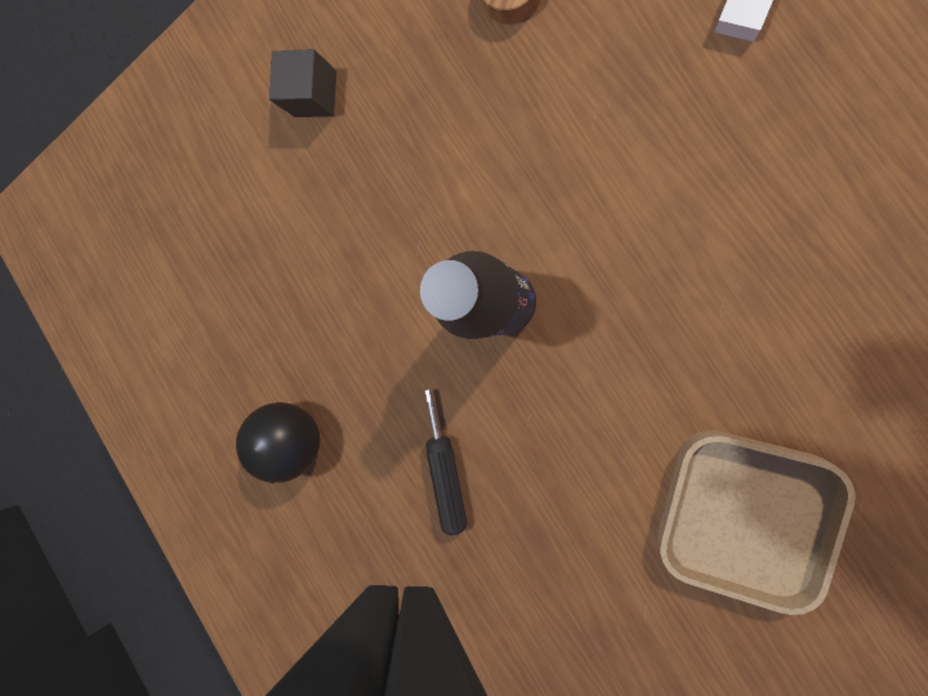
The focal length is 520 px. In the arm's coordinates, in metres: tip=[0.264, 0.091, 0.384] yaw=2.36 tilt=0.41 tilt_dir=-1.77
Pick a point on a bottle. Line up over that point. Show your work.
Bottle: at (465, 291)
Where the gripper would land: (554, 379)
Gap right in the picture ≈ -0.033 m
Gap up in the picture ≈ 0.060 m
Picture right, in the arm's axes = (cos(yaw), sin(yaw)) = (cos(2.36), sin(2.36)) = (-0.710, 0.704)
Picture up, in the arm's axes = (-sin(yaw), cos(yaw)) = (-0.704, -0.710)
Move = gap right × picture right + gap up × picture up = -0.033 × (-0.710, 0.704) + 0.060 × (-0.704, -0.710) = (-0.019, -0.066) m
Goal = tip + move = (0.264, 0.091) + (-0.019, -0.066) = (0.245, 0.025) m
Length of the move = √((-0.019)² + (-0.066)²) = 0.069 m
Lined up to begin with (within 0.02 m)? 0.069 ≥ 0.02, so no
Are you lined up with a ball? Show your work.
Ball: at (277, 442)
Where the gripper would land: (554, 379)
Gap right in the picture ≈ -0.207 m
Gap up in the picture ≈ -0.052 m
Picture right, in the arm's axes = (cos(yaw), sin(yaw)) = (cos(2.36), sin(2.36)) = (-0.710, 0.704)
Picture up, in the arm's axes = (-sin(yaw), cos(yaw)) = (-0.704, -0.710)
Move = gap right × picture right + gap up × picture up = -0.207 × (-0.710, 0.704) + (-0.052) × (-0.704, -0.710) = (0.184, -0.109) m
Goal = tip + move = (0.264, 0.091) + (0.184, -0.109) = (0.448, -0.018) m
Length of the move = √(0.184² + (-0.109)²) = 0.214 m
Lined up (within 0.02 m)? 0.214 ≥ 0.02, so no
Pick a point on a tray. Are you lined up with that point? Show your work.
Tray: at (755, 521)
Where the gripper would land: (554, 379)
Gap right in the picture ≈ 0.149 m
Gap up in the picture ≈ -0.096 m
Picture right, in the arm's axes = (cos(yaw), sin(yaw)) = (cos(2.36), sin(2.36)) = (-0.710, 0.704)
Picture up, in the arm's axes = (-sin(yaw), cos(yaw)) = (-0.704, -0.710)
Move = gap right × picture right + gap up × picture up = 0.149 × (-0.710, 0.704) + (-0.096) × (-0.704, -0.710) = (-0.038, 0.173) m
Goal = tip + move = (0.264, 0.091) + (-0.038, 0.173) = (0.226, 0.264) m
Length of the move = √((-0.038)² + 0.173²) = 0.177 m
Lined up (within 0.02 m)? 0.177 ≥ 0.02, so no
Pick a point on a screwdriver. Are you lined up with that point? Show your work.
Screwdriver: at (445, 477)
Where the gripper would land: (554, 379)
Gap right in the picture ≈ -0.082 m
Gap up in the picture ≈ -0.080 m
Picture right, in the arm's axes = (cos(yaw), sin(yaw)) = (cos(2.36), sin(2.36)) = (-0.710, 0.704)
Picture up, in the arm's axes = (-sin(yaw), cos(yaw)) = (-0.704, -0.710)
Move = gap right × picture right + gap up × picture up = -0.082 × (-0.710, 0.704) + (-0.080) × (-0.704, -0.710) = (0.115, -0.001) m
Goal = tip + move = (0.264, 0.091) + (0.115, -0.001) = (0.379, 0.090) m
Length of the move = √(0.115² + (-0.001)²) = 0.115 m
Lined up (within 0.02 m)? 0.115 ≥ 0.02, so no
